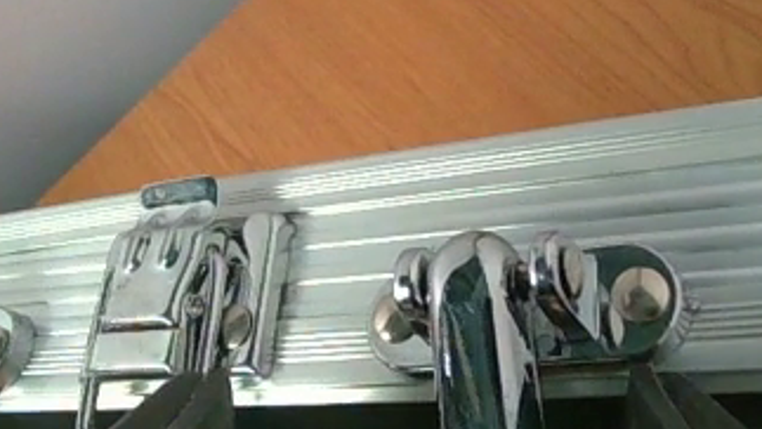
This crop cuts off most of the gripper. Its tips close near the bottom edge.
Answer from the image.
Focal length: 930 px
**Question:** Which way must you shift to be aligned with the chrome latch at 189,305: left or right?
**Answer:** Left.

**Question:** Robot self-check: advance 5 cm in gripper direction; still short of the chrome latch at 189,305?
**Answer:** No.

